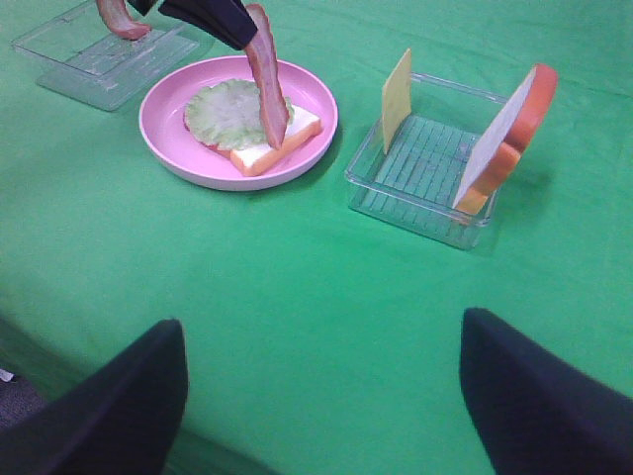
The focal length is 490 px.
Q1. Kindly provide the distance between the surface at x=212, y=346 and the surface at x=173, y=213.
A. 70 mm
B. 144 mm
A1. B

Q2. In this image, is the surface at x=325, y=21 over 300 mm away from the camera?
A. Yes
B. No
A2. A

Q3. Looking at this photo, what's the depth of the surface at x=590, y=84?
A. 639 mm
B. 296 mm
A3. A

